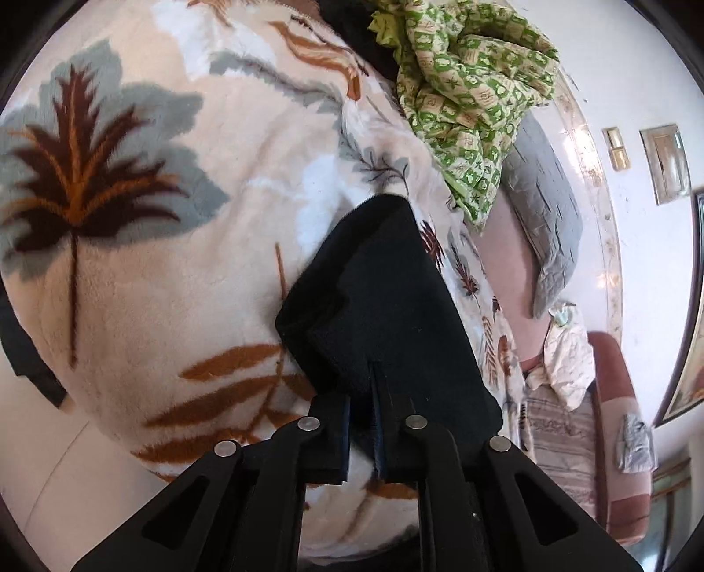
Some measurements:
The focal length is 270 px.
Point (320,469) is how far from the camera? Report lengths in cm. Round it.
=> Measured from the camera, point (320,469) is 6 cm away.
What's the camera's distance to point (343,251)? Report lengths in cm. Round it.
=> The depth of point (343,251) is 15 cm.
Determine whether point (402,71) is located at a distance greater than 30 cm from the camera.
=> Yes
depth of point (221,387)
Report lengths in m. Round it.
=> Point (221,387) is at a depth of 0.10 m.
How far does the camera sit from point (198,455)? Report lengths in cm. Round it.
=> Along the camera's viewing axis, point (198,455) is 8 cm out.
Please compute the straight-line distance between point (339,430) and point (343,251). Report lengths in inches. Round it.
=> The actual distance between point (339,430) and point (343,251) is close to 4 in.
